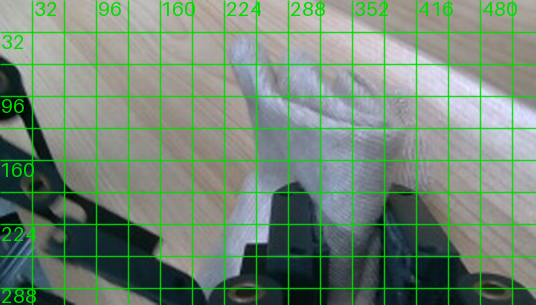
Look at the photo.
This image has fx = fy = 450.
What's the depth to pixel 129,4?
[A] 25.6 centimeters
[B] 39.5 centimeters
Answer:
[A] 25.6 centimeters
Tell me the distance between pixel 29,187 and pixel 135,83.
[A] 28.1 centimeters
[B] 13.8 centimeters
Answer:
[B] 13.8 centimeters
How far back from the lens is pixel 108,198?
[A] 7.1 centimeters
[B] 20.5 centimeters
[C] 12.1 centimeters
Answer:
[B] 20.5 centimeters
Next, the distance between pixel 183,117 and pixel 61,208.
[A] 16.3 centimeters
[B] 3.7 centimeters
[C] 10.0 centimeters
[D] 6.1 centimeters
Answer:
[C] 10.0 centimeters
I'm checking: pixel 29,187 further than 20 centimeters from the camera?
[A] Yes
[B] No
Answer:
[B] No
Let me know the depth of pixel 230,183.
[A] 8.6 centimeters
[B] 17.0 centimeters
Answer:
[B] 17.0 centimeters
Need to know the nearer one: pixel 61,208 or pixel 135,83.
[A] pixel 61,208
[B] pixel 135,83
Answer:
[A] pixel 61,208
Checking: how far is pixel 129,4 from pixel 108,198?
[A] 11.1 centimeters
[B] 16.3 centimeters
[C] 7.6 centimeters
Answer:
[A] 11.1 centimeters
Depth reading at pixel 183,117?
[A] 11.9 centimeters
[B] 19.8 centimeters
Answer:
[B] 19.8 centimeters
